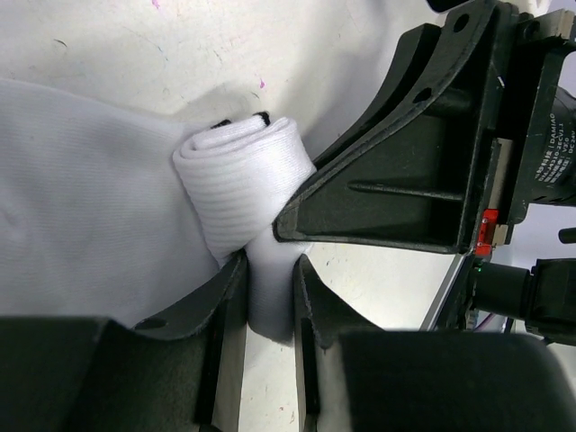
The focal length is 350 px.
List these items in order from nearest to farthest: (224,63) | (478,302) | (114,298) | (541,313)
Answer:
(114,298) < (224,63) < (541,313) < (478,302)

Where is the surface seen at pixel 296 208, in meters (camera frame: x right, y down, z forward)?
(0.004, -0.004, 0.134)

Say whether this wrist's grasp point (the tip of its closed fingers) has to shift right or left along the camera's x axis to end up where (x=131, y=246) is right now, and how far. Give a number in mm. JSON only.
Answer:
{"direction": "left", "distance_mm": 48}

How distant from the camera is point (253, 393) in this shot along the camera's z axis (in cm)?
17.9

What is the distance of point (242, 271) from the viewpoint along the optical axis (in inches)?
4.86

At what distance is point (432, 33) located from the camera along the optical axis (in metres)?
0.161

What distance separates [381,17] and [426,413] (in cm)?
25.8

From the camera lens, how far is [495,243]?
0.143 metres

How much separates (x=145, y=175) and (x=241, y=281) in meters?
0.050

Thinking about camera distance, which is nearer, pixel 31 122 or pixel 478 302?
pixel 31 122

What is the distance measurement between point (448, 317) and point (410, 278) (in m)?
0.110

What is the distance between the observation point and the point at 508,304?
1.330 feet

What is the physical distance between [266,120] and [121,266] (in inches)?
3.05

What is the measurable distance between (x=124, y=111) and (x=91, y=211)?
3.5 cm

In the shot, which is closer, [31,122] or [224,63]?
[31,122]

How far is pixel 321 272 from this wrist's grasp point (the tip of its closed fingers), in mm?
71

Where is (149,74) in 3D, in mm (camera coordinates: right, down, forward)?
(-47, -50, 121)

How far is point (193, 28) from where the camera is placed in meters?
0.131

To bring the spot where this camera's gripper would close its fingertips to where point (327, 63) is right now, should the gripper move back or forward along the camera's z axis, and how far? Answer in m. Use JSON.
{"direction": "forward", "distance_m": 0.045}

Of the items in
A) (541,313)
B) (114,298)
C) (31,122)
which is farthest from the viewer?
(541,313)

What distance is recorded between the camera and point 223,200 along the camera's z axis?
0.129 metres

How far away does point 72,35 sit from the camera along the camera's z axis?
0.336 feet

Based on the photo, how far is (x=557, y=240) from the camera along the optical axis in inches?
25.63

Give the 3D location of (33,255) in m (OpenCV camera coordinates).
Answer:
(-0.073, 0.011, 0.101)

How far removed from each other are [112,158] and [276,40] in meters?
0.096

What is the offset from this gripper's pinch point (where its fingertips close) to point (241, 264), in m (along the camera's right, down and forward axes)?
(-0.010, -0.001, -0.021)
